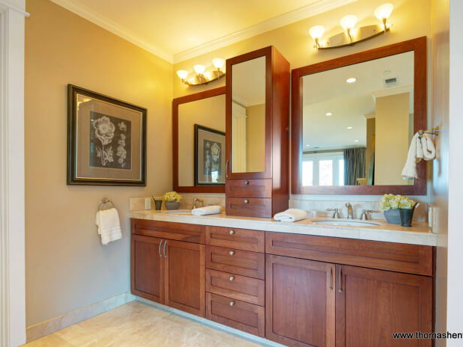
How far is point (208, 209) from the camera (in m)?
2.293
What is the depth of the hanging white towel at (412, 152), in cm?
152.1
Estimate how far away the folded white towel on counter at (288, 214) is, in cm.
179.2
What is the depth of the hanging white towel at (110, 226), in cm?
230.9
